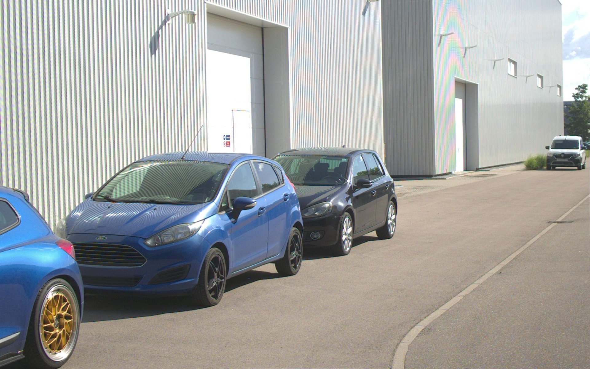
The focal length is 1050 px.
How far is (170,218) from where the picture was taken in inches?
395

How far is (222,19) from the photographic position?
23628 mm

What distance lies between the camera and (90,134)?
55.4 feet

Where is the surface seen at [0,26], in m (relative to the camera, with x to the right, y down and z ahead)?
(-4.09, -2.13, 14.69)

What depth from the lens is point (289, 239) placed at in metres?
12.1

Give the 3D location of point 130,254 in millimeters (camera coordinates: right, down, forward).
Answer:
(-1499, 672, 9695)

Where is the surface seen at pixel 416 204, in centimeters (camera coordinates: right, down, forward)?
(305, 57, 2602)

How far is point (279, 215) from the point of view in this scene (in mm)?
11731

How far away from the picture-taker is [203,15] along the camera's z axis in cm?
1965

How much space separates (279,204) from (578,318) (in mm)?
3810

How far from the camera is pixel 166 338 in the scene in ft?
28.4

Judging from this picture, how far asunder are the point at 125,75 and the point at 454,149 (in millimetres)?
28786

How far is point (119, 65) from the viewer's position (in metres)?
17.8

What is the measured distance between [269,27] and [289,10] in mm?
835

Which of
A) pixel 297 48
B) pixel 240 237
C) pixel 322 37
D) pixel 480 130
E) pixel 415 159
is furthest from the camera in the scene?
pixel 480 130

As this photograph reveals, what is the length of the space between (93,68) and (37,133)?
1960 mm

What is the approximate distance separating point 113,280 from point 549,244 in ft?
29.1

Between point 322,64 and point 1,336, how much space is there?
72.4 feet

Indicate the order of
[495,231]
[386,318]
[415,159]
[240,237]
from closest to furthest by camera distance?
[386,318]
[240,237]
[495,231]
[415,159]

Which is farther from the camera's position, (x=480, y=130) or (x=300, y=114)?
(x=480, y=130)

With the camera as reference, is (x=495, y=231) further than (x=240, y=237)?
Yes

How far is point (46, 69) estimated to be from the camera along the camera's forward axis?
15.7 m
